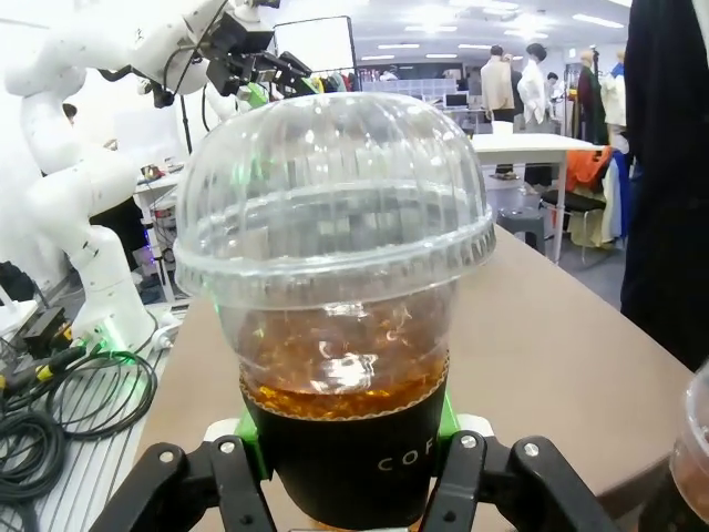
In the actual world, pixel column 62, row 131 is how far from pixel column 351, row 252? 0.848 m
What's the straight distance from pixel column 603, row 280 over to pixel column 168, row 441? 2.624 m
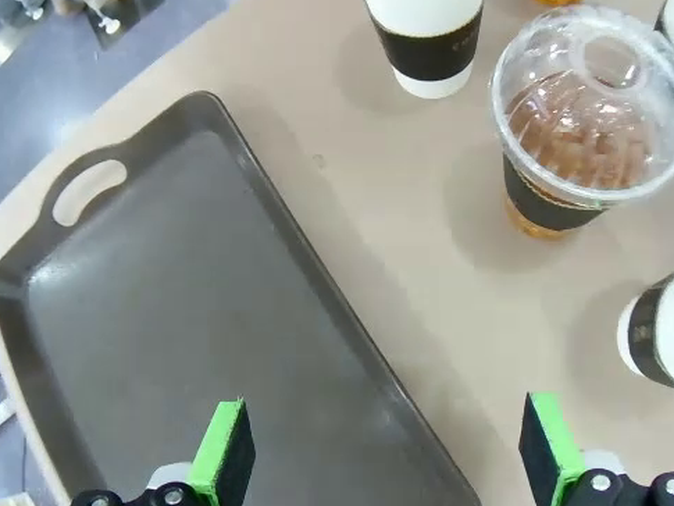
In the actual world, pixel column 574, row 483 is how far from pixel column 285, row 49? 0.392 m
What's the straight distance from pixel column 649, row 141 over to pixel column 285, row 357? 0.270 m
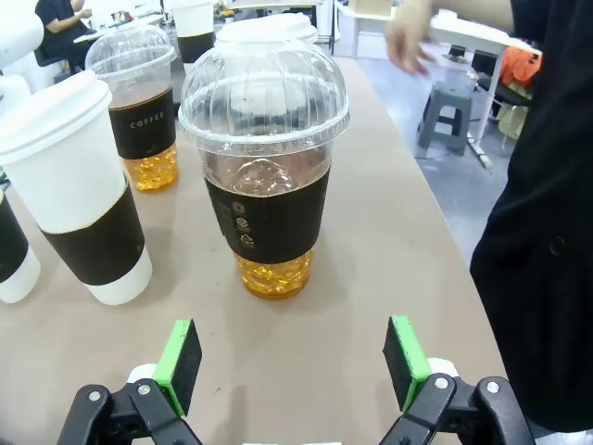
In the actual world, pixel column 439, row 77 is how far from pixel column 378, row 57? 0.860 m
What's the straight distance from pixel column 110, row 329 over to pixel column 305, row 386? 0.156 m
